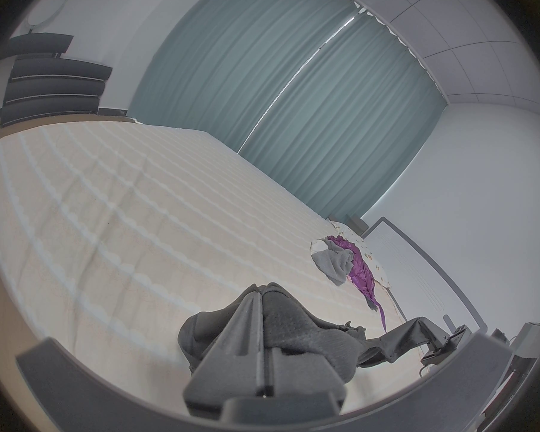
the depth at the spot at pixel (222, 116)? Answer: Roughly 140.9 centimeters.
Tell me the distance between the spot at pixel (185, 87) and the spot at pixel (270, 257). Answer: ~194.9 centimeters
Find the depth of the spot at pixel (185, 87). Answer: 124.5 centimeters.
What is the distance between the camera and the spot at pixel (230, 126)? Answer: The camera is 145.5 centimeters from the spot at pixel (230, 126).
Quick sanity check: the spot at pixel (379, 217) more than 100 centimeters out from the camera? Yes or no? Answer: Yes
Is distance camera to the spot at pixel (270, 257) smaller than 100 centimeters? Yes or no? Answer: Yes
